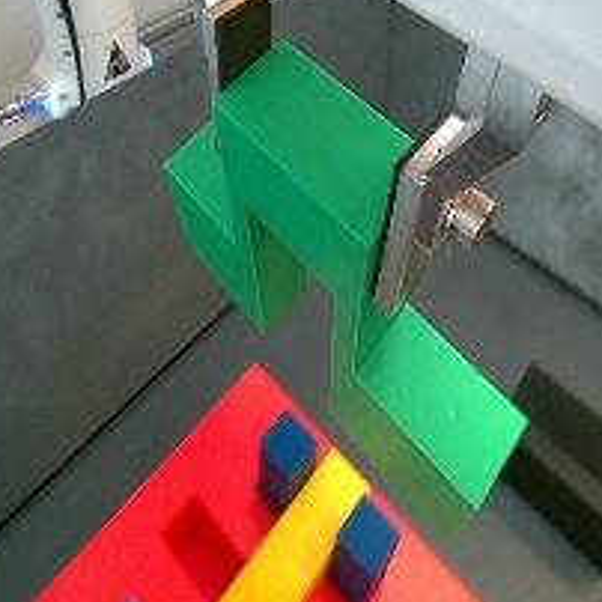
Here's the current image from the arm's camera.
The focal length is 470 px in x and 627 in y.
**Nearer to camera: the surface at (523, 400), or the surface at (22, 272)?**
The surface at (22, 272).

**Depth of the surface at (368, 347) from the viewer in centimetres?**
Approximately 17.4 centimetres.

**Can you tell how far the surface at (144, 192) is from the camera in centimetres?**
Approximately 45.9 centimetres.

